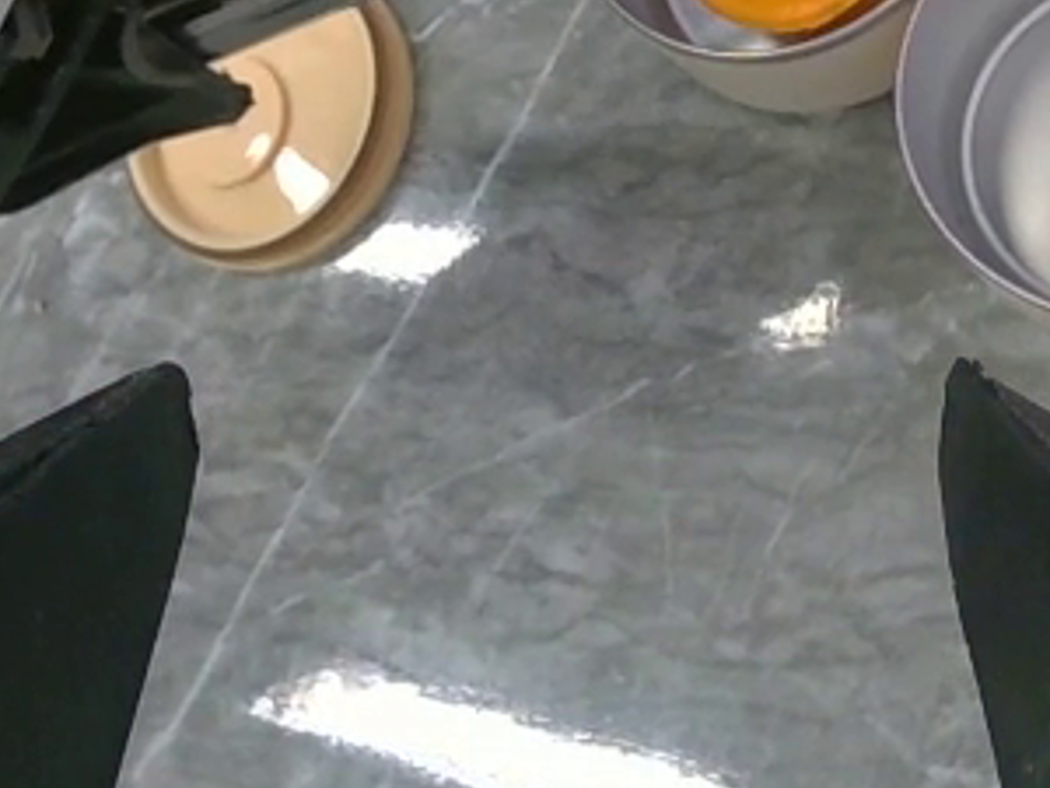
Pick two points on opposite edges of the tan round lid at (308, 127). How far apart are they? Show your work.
True size ≈ 10.4 cm
Edge pixels: (193, 248), (401, 31)
Size in the image = sqrt((401 - 193)^2 + (248 - 31)^2) = 301 px
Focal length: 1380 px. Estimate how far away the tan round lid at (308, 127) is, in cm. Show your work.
Distance = focal length * true size / size in the image = 1380 * 10.4 / 301 = 47.7 cm
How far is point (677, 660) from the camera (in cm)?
40.1
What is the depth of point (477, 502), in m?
0.434
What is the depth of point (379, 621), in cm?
43.9
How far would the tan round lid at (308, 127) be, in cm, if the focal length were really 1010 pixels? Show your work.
Distance = focal length * true size / size in the image = 1010 * 10.4 / 301 = 34.9 cm
